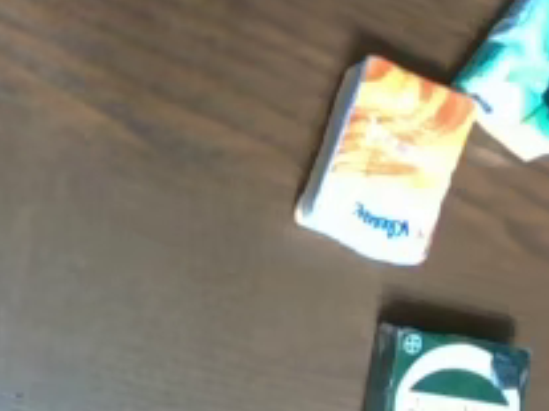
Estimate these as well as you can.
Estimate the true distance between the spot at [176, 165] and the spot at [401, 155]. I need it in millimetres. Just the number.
93

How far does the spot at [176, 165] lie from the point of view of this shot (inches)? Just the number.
14.2

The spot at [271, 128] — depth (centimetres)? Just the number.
37.0

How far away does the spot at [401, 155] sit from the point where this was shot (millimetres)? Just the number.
353

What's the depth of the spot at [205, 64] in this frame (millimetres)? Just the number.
366

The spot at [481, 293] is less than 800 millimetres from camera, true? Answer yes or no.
Yes

